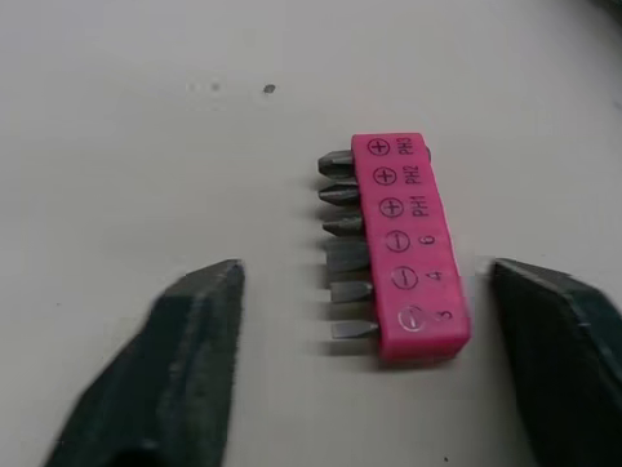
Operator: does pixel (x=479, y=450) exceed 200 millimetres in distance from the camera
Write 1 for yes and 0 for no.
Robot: 0
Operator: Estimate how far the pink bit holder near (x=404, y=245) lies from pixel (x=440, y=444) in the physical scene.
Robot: approximately 4 centimetres
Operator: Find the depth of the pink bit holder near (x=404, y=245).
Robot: approximately 9 centimetres
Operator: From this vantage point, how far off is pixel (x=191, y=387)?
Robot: approximately 7 centimetres
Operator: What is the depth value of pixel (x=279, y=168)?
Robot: approximately 12 centimetres
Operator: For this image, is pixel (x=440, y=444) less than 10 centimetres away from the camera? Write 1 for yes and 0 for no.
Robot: 1
